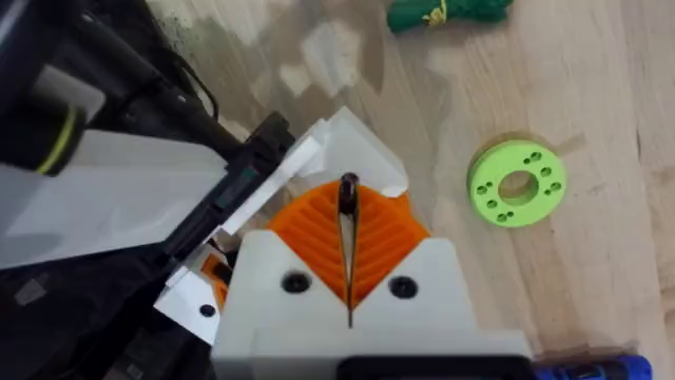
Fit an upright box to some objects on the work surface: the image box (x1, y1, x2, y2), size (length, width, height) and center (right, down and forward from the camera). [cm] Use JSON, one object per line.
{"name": "lime green ring", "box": [468, 140, 566, 228], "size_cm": [9.1, 8.7, 2.2], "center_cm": [17.6, -0.8, 38.6]}

